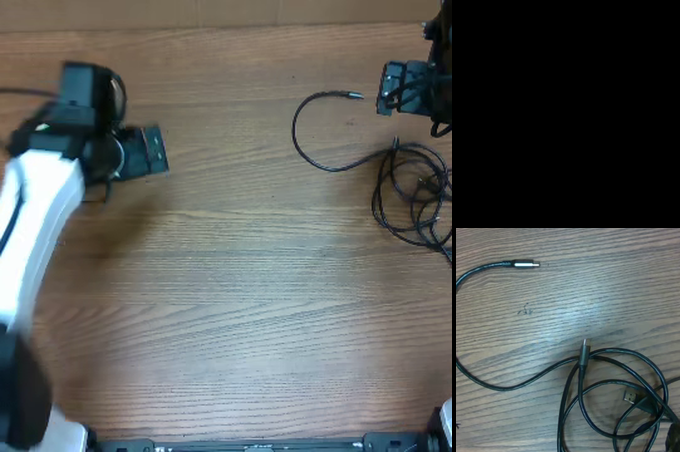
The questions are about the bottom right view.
hand move to the free plug at [526, 264] = 39 mm left; 55 mm up; 211 mm forward.
